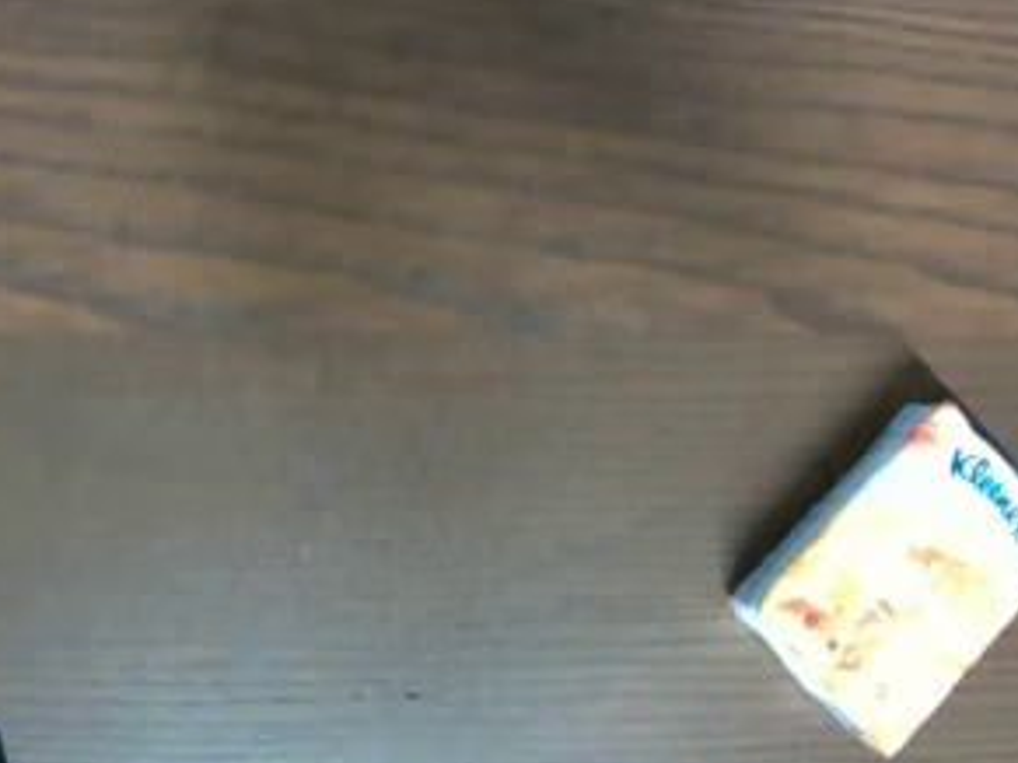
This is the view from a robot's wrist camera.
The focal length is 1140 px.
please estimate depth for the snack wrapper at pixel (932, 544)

Roughly 0.284 metres from the viewpoint.

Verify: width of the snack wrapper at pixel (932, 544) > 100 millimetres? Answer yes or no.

no

